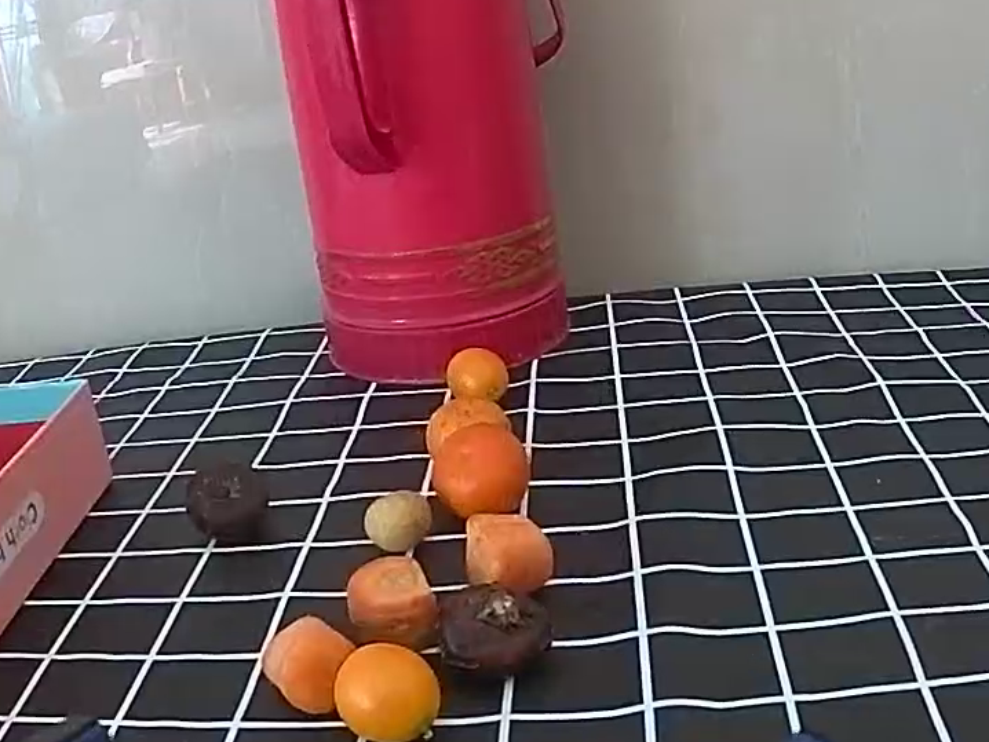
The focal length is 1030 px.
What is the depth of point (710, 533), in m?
0.40
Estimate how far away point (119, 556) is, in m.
0.45
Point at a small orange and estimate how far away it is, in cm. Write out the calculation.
Position in the image: (382, 693)
Opposite edges: (334, 693), (440, 693)
Size in the image = 440 - 334 = 106 px
Real size ≈ 3.3 cm
Distance = focal length * real size / size in the image = 1030 * 3.3 / 106 = 32.1 cm
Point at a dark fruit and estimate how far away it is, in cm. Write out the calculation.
Position in the image: (496, 631)
Opposite edges: (438, 631), (550, 631)
Size in the image = 550 - 438 = 112 px
Real size ≈ 3.7 cm
Distance = focal length * real size / size in the image = 1030 * 3.7 / 112 = 34.0 cm
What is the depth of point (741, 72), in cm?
61.0
